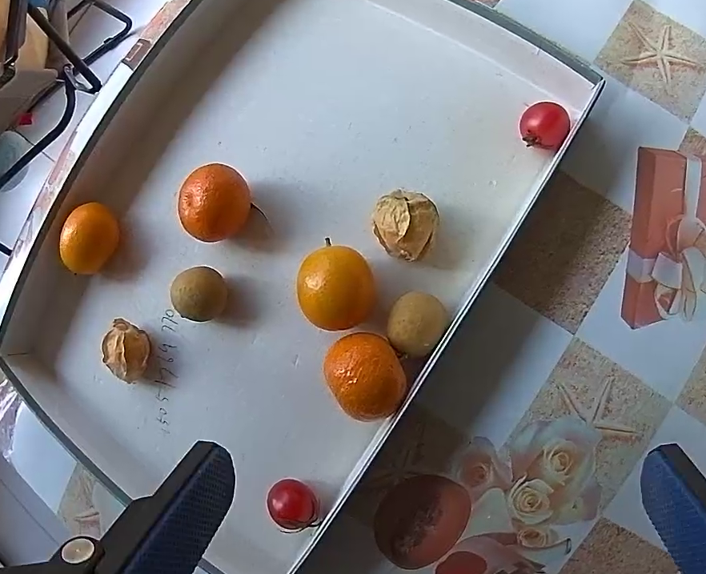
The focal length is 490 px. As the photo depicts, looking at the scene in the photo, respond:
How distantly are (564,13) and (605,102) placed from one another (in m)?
0.061

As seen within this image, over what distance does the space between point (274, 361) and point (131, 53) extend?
0.219 meters

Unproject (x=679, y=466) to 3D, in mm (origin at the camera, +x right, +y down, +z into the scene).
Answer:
(68, 38, 82)

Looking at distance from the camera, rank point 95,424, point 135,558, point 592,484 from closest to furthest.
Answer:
point 135,558 → point 592,484 → point 95,424

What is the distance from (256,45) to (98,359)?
0.639ft

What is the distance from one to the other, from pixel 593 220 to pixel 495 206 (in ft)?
0.160

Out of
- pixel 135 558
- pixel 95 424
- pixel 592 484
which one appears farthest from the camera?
pixel 95 424

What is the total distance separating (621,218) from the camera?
0.211 meters

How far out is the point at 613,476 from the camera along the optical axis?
20.0cm

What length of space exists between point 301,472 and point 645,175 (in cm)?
22.6

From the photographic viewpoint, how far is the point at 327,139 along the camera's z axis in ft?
0.783

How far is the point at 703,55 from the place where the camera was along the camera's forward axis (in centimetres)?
20.8

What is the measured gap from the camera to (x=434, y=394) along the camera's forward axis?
0.222 metres

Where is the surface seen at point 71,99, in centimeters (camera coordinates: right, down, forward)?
(-46.1, -29.5, 65.7)

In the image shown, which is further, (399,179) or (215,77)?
(215,77)

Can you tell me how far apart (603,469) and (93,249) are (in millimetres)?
276

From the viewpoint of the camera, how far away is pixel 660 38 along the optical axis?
21.6 cm

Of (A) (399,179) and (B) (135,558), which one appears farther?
(A) (399,179)

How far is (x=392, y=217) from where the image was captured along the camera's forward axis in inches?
8.05

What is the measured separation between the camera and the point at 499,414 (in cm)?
21.5

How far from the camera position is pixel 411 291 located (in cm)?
22.5

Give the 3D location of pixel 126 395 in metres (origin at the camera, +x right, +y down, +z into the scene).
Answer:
(-0.126, 0.057, 0.246)

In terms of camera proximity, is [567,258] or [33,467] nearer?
[567,258]
